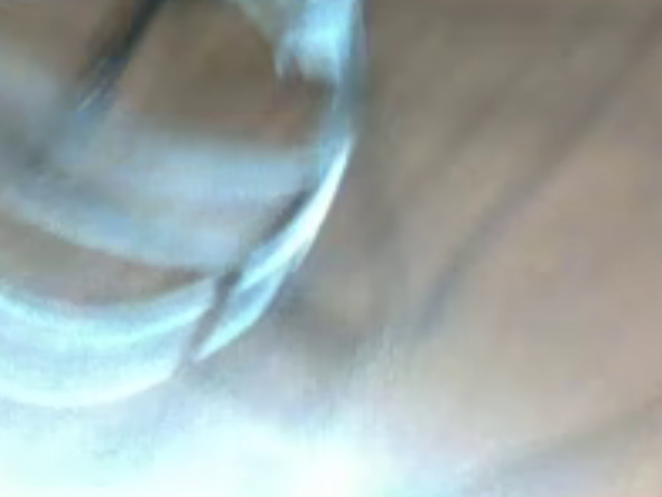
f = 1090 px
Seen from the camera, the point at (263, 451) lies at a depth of 23.8 cm.
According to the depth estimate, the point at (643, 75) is 23.6 cm from the camera.
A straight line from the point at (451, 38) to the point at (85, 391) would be 10.5 cm long.
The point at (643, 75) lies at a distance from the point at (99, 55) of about 11.1 cm.
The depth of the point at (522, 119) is 23.3 cm.
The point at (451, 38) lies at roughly 22.7 cm from the camera.
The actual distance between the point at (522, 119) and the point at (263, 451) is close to 8.8 cm.
